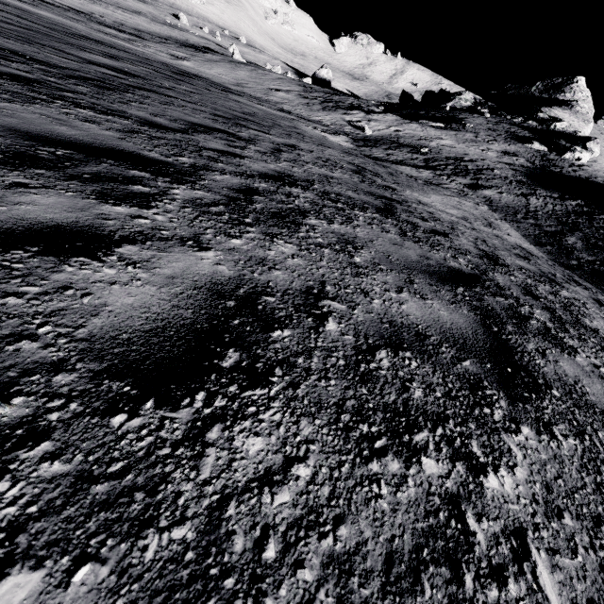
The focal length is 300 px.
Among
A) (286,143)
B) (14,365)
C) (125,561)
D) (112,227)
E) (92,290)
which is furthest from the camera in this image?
(286,143)

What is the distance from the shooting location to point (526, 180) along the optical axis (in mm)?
21328

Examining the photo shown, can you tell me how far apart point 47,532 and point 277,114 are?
62.6 ft

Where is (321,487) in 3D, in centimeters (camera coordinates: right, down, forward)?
(6, 62, 101)

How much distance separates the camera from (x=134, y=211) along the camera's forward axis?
86.1 inches

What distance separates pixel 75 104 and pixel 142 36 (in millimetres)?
34705

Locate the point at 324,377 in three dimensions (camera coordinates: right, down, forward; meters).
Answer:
(0.11, 0.36, 1.46)

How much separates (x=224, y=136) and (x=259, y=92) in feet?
73.1

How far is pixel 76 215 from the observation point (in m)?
1.88

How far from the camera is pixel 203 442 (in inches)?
39.4

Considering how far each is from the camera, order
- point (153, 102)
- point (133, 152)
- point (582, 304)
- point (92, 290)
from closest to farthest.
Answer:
point (92, 290) → point (133, 152) → point (582, 304) → point (153, 102)

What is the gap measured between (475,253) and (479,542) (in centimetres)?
526

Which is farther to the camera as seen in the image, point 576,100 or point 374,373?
point 576,100

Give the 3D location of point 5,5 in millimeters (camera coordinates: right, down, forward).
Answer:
(-14650, -14650, 14906)

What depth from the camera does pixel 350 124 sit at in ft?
79.7

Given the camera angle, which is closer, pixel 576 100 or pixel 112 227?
pixel 112 227

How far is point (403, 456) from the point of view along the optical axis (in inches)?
48.4

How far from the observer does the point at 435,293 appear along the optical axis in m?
2.95

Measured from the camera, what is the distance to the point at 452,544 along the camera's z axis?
1.00 meters

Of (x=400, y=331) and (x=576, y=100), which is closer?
(x=400, y=331)

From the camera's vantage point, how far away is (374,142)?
21.7m

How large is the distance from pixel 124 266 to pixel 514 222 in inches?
650

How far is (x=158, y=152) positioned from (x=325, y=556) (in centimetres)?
422
